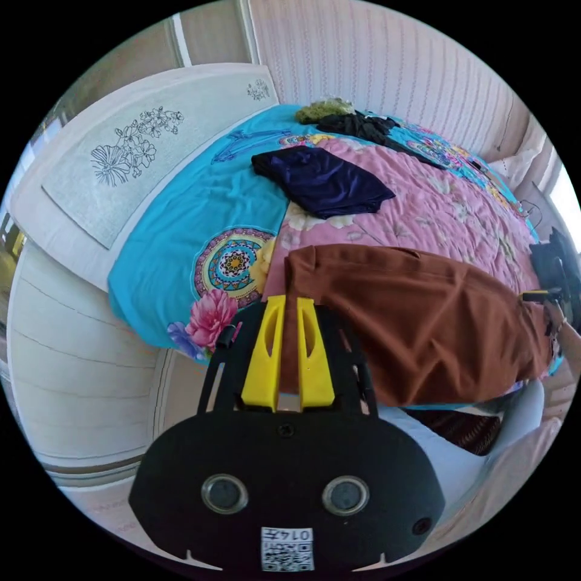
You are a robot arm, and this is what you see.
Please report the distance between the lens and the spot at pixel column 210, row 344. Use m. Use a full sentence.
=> Measured from the camera, the spot at pixel column 210, row 344 is 0.302 meters away.
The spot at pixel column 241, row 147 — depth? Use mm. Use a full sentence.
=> The spot at pixel column 241, row 147 is at a depth of 578 millimeters.
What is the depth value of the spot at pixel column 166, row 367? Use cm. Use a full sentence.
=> The spot at pixel column 166, row 367 has a depth from the camera of 81.9 centimeters.
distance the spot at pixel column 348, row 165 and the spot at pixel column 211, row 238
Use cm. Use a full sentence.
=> Measured point to point, the spot at pixel column 348, row 165 and the spot at pixel column 211, row 238 are 45.5 centimeters apart.
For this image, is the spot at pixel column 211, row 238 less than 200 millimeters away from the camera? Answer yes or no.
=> no
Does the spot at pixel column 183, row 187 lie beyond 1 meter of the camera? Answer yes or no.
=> no
